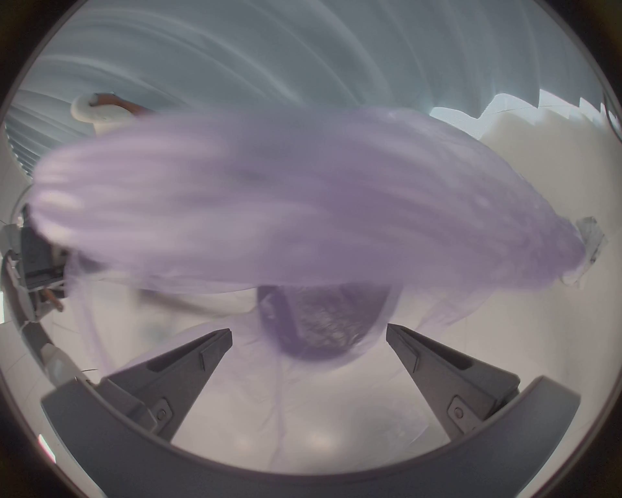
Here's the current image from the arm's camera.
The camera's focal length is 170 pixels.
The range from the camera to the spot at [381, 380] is 27.8 cm.
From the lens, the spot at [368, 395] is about 28.0 cm away.
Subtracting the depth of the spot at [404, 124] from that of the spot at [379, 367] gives -5.3 cm.
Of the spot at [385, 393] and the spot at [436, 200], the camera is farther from the spot at [436, 200].
